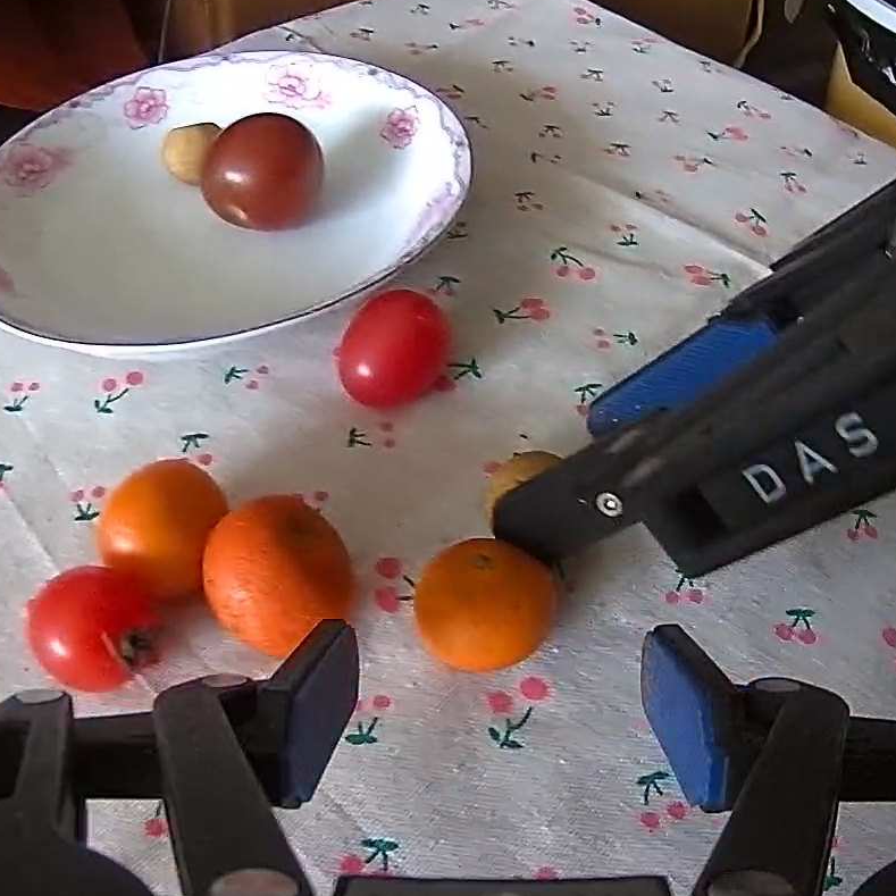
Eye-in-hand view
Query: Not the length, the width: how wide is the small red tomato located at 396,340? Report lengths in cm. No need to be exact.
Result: 3 cm
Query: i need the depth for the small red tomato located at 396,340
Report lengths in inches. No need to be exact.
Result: 9 in
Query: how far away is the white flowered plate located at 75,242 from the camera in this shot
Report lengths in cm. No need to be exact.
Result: 26 cm
